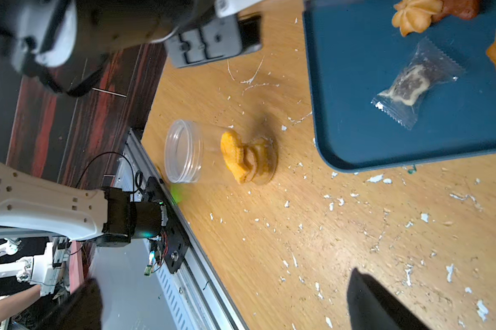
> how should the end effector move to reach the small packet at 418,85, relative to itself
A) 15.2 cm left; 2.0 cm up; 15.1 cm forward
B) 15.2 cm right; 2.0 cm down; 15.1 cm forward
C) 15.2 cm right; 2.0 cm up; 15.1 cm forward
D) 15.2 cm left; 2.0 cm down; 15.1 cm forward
C
